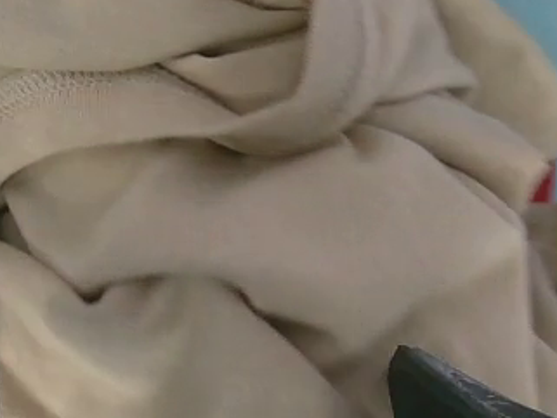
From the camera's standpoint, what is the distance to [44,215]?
6.50 inches

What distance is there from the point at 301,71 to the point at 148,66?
37mm

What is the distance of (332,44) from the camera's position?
0.154 m

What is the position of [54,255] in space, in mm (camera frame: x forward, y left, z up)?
(160, 55, -11)

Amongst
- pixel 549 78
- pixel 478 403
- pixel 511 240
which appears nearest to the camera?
pixel 478 403

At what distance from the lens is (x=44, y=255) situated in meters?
0.163

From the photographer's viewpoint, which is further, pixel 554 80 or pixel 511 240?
pixel 554 80

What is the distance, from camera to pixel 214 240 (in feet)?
0.493

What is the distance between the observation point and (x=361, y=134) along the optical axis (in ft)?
0.543

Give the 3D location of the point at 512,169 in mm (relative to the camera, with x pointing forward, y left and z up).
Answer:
(179, -57, 10)

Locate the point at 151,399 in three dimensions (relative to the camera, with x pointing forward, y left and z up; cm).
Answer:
(14.4, 2.8, -4.2)

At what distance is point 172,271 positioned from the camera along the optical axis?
0.498ft

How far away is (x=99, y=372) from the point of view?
149 millimetres

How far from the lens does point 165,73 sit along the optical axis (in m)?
0.165

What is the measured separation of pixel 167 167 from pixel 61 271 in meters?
0.036

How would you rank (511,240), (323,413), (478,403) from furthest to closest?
(511,240) > (323,413) > (478,403)

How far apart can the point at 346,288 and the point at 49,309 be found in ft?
0.229

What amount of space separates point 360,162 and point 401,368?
4.7 centimetres

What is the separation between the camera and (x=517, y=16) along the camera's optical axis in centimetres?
24.0

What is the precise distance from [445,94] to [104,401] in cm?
12.0

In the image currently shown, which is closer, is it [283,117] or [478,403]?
[478,403]

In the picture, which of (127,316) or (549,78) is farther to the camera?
(549,78)

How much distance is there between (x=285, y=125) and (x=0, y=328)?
0.293 feet
